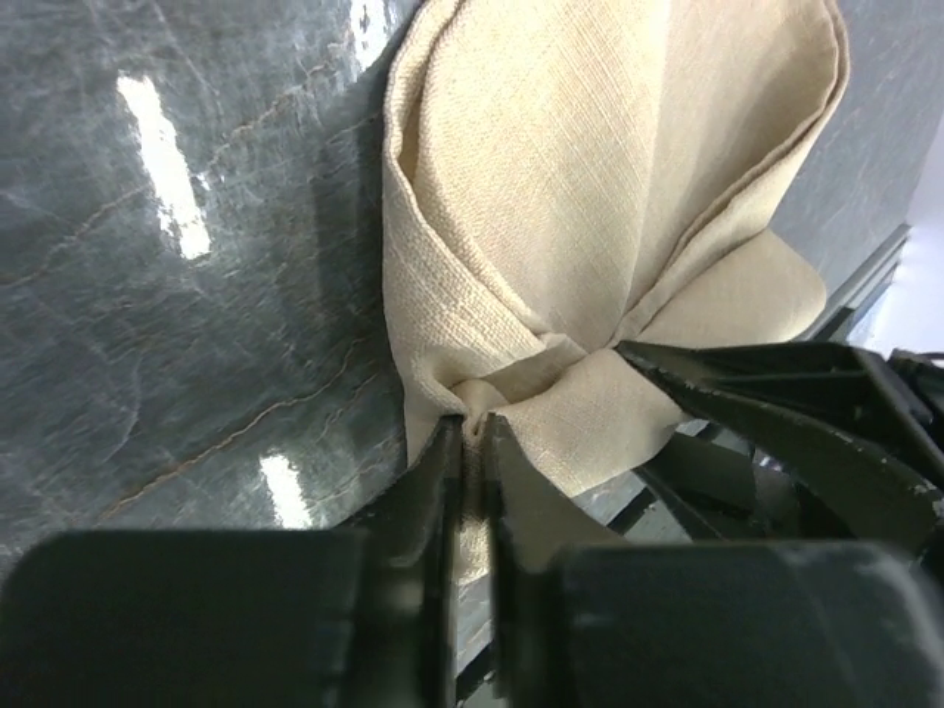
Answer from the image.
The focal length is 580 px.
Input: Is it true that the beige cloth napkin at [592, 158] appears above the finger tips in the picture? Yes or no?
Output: Yes.
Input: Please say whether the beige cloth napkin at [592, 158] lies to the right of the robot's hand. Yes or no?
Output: yes
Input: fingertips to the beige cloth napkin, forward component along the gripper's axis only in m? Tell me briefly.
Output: Close to 0.072 m.
